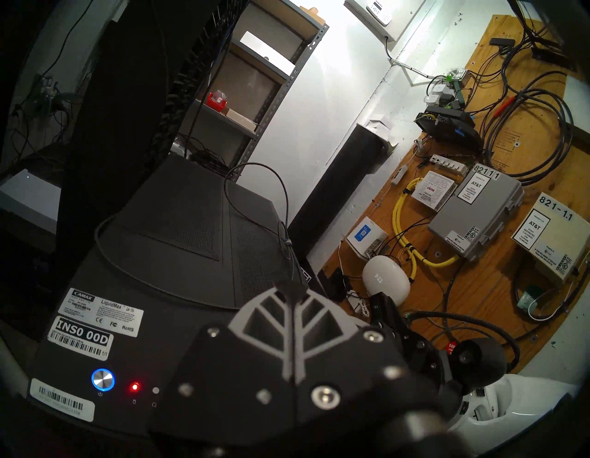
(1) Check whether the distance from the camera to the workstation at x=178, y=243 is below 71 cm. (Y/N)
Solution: Y
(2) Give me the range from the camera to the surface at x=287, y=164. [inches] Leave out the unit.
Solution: 69.1
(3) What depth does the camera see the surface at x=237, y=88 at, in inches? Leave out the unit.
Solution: 55.3
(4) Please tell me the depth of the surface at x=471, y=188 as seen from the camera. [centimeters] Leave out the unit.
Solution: 85.6
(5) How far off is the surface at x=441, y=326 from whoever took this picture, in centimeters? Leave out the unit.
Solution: 88.0
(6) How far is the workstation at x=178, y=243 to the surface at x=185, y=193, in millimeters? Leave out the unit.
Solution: 171
